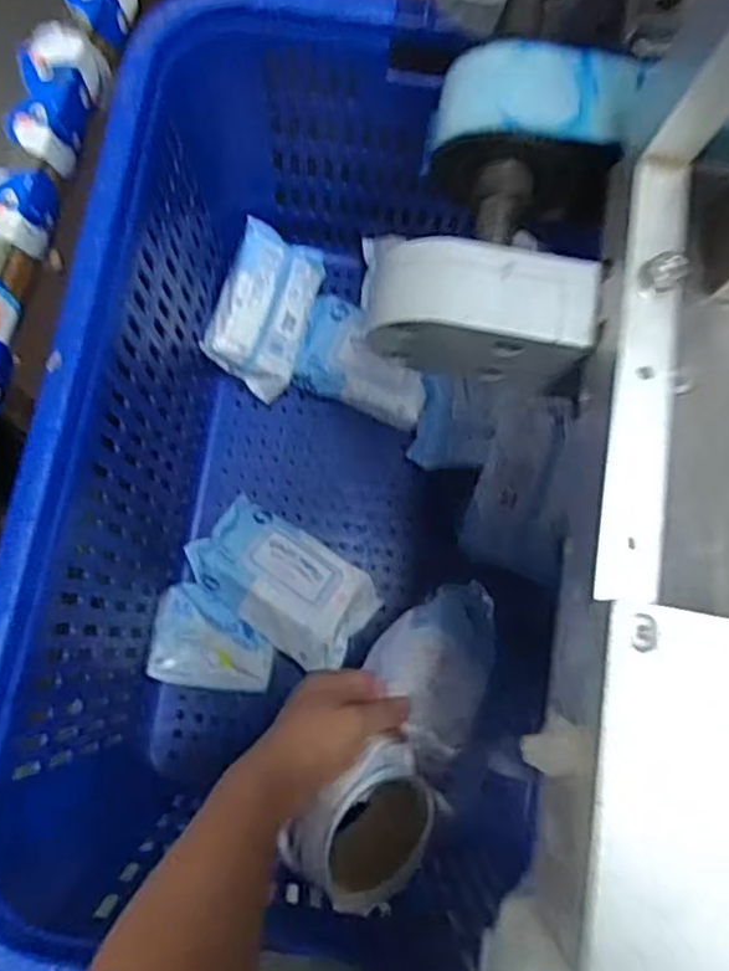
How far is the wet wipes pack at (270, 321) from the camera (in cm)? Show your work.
Edge pixels: (314, 249), (257, 398)
Physical size ≈ 17.8 cm
Size in the image = sqrt((314 - 257)^2 + (398 - 249)^2) = 160 px
Focal length ≈ 810 px
Depth = focal length * physical size / size in the image = 810 * 17.8 / 160 = 90.1 cm
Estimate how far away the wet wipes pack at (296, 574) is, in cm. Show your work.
Edge pixels: (189, 543), (348, 654)
Physical size ≈ 19.6 cm
Size in the image = sqrt((348 - 189)^2 + (654 - 543)^2) = 194 px
Depth = focal length * physical size / size in the image = 810 * 19.6 / 194 = 81.8 cm
